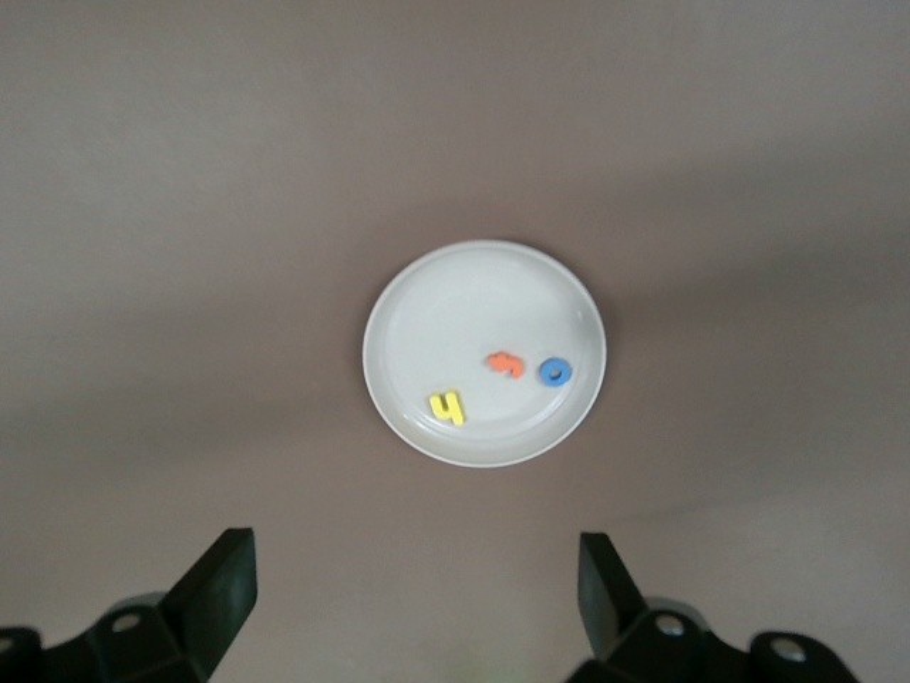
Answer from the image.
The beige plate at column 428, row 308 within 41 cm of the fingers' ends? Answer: Yes
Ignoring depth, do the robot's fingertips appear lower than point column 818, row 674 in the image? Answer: No
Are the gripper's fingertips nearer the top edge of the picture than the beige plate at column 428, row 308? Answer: No
